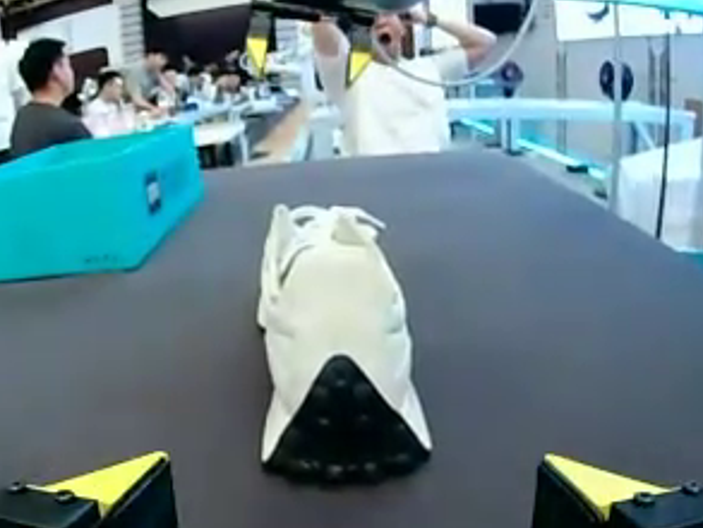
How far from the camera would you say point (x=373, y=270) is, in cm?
23.6

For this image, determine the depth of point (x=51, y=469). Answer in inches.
10.0

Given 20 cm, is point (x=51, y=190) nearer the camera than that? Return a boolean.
false

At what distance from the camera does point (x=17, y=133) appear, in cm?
155.9

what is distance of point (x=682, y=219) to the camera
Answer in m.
1.803

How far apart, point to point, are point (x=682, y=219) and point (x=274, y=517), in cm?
214.8

